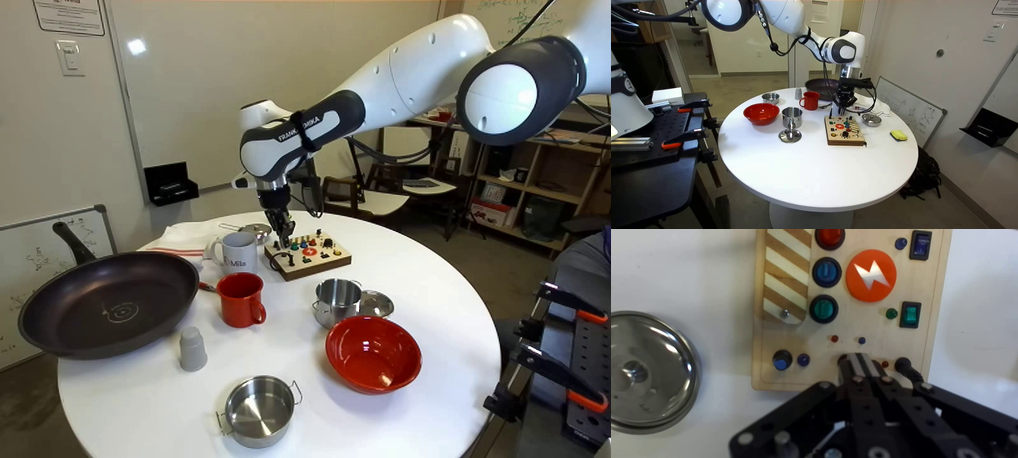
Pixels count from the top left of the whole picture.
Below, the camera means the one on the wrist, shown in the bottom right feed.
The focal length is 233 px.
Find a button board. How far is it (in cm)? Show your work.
Position in the image: (851, 314)
Endpoints: (754, 310), (939, 310)
Apparent span = 939 - 754 = 185 px
Physical span ≈ 14.8 cm
Depth = focal length · physical span / apparent span = 233 · 14.8 / 185 = 18.6 cm
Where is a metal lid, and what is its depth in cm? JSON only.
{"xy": [655, 350], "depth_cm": 17.7}
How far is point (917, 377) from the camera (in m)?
0.172
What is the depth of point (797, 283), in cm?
17.4
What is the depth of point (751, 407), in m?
0.222
